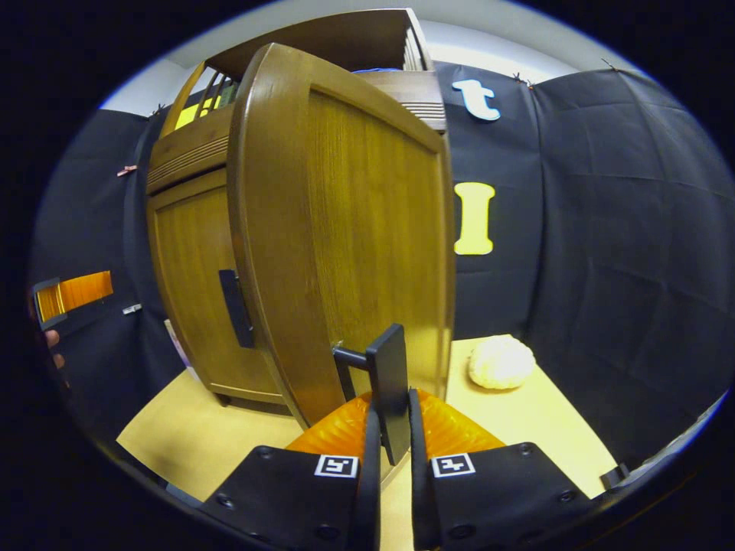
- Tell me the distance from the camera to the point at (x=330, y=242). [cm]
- Approx. 14.2 cm.
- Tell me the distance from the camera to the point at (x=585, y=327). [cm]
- Approx. 65.8 cm.
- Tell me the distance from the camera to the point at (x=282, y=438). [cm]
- Approx. 41.3 cm.
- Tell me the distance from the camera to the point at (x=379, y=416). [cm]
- Approx. 10.7 cm.
